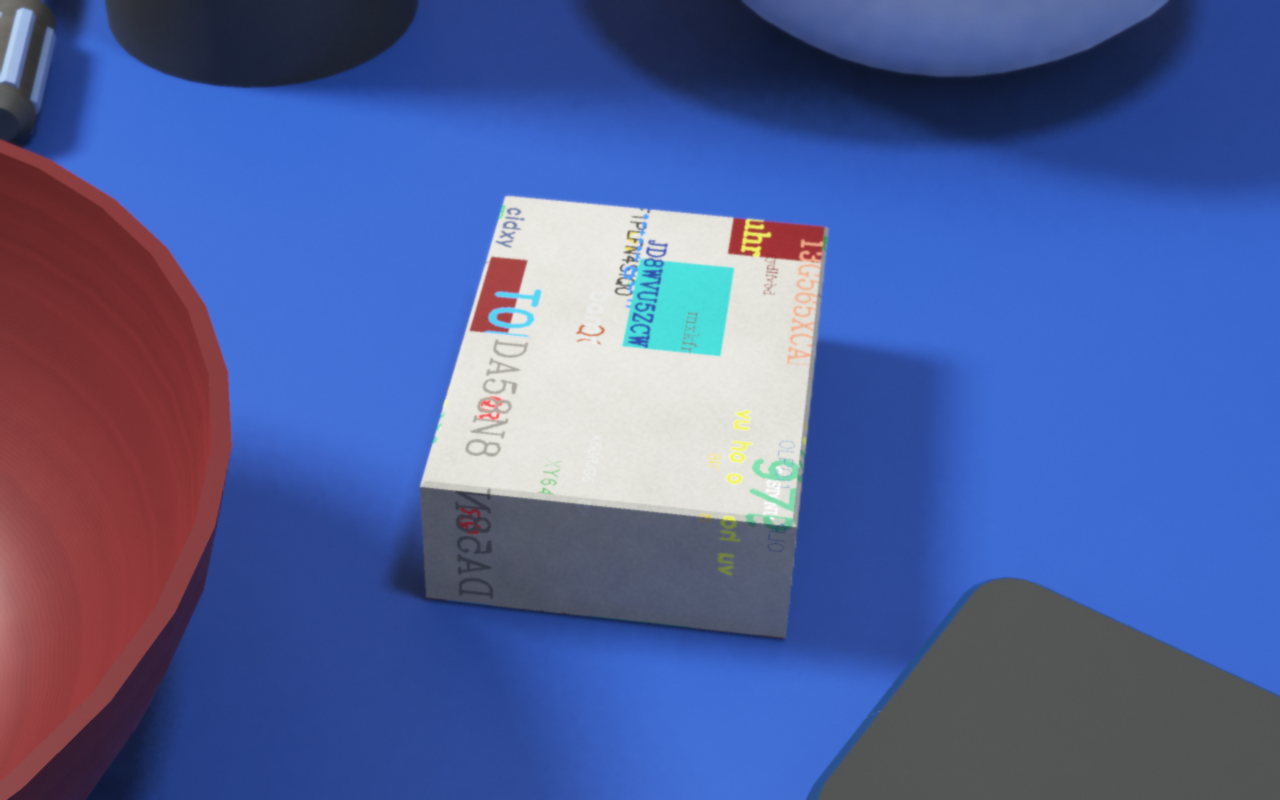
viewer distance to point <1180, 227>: 48.8 cm
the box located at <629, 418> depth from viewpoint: 39.2 cm
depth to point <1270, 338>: 46.0 cm
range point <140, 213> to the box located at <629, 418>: 14.6 cm
